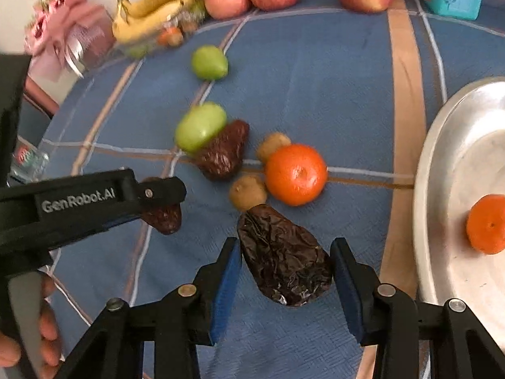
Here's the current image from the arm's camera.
If a sonar at the camera pinged, whose echo would come back last, the tangerine @ [296, 170] or the green fruit @ [209, 64]?
A: the tangerine B: the green fruit
B
Which wording, farther from or closer to, turns 'the tangerine @ [296, 170] is ___ the lens than the green fruit @ [209, 64]' into an incorrect statement?
A: farther from B: closer to
A
Pushing the tangerine @ [296, 170] over toward the green fruit @ [209, 64]: right or left, camera view?
A: left B: right
A
Tap the tangerine @ [296, 170] on its side farthest from the green fruit @ [209, 64]. Does it scoot right or left as the camera sees it?
A: right B: left
B
